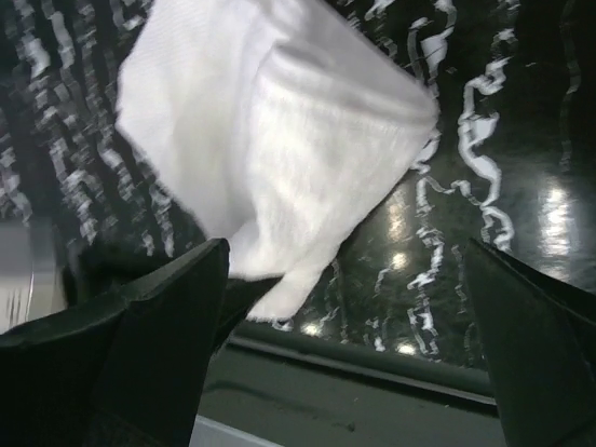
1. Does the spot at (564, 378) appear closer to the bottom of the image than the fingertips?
yes
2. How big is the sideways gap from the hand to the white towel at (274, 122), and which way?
left: 4 centimeters
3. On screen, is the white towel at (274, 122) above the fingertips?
yes
